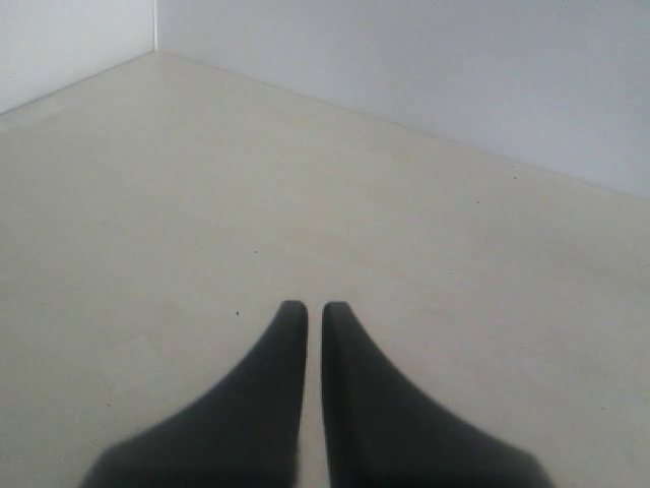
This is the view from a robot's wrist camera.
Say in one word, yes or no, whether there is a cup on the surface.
No

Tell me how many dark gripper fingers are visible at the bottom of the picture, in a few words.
Two gripper fingers.

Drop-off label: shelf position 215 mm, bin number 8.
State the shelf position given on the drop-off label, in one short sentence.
The shelf position is 215 mm.

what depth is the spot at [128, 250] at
38.9 centimetres

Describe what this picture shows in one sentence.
Two dark gripper fingers point toward an empty, cream-coloured surface with a few tiny dark specks, bordered by pale walls at the back.

